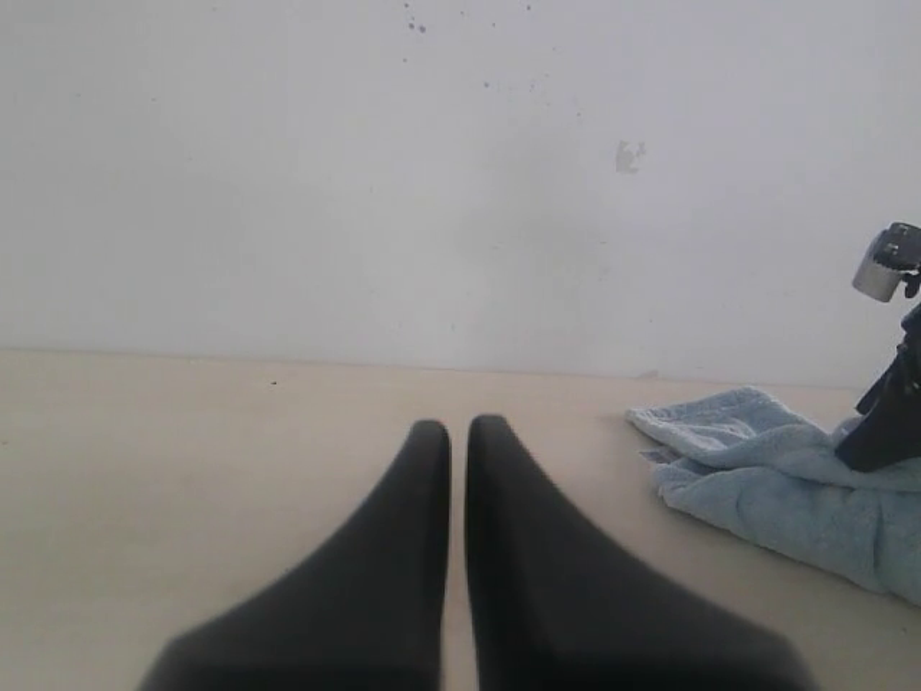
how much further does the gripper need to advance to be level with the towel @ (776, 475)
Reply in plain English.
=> 300 millimetres from the fingertips.
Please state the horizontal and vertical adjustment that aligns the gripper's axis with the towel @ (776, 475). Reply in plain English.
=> You'd move 207 millimetres to the right and 192 millimetres down.
